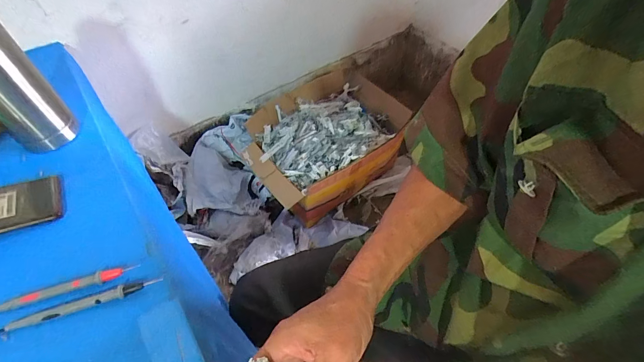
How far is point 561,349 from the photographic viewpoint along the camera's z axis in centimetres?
25.3

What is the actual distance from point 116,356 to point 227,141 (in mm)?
802

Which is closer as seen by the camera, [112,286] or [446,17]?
[112,286]

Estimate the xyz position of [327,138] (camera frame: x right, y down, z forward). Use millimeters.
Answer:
(16, -132, 1021)

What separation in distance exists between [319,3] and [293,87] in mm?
344

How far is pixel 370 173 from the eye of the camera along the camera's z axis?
3.538 ft

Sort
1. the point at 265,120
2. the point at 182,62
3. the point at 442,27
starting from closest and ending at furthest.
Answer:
the point at 182,62
the point at 265,120
the point at 442,27

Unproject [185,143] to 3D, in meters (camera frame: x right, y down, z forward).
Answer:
(-0.437, -0.122, 1.043)

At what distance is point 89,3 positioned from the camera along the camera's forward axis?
72.6 centimetres

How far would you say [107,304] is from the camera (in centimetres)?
33.2

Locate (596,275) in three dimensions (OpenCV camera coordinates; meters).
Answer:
(0.198, 0.068, 0.235)

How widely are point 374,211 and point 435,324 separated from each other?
0.743 m

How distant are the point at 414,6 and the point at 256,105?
2.382 feet

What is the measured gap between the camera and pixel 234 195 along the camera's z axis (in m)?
1.054

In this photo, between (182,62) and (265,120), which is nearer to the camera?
(182,62)

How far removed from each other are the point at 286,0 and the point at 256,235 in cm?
78.4

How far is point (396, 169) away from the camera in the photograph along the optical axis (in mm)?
1213

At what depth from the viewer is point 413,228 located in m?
0.344

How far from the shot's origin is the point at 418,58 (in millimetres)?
1346

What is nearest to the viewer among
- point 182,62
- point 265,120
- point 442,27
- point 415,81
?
point 182,62

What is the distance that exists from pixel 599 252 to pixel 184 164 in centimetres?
95.0

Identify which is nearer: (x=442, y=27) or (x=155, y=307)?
(x=155, y=307)

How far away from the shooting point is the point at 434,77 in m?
1.341
